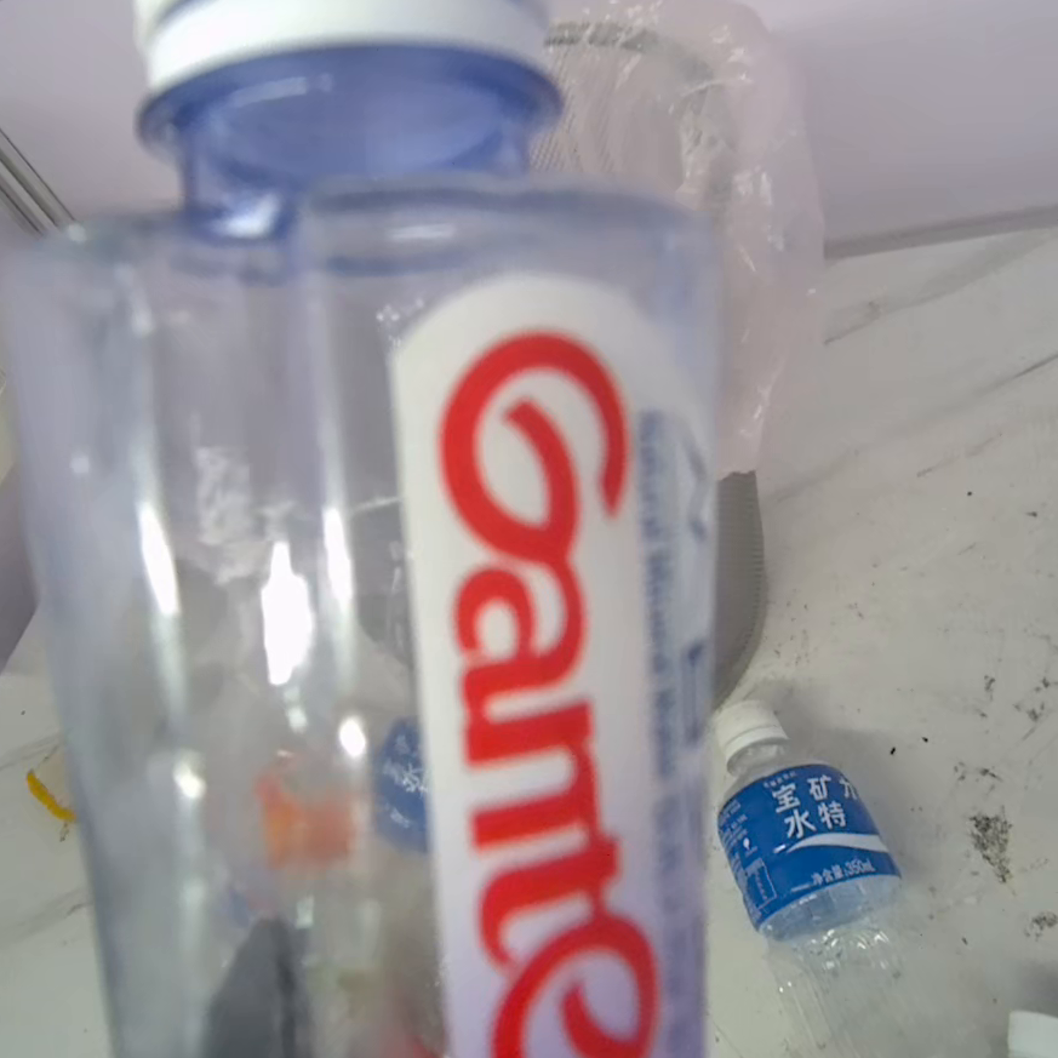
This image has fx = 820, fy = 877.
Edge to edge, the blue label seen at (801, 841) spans 0.061 m.
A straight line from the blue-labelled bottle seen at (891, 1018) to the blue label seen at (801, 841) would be 0.082 m long.
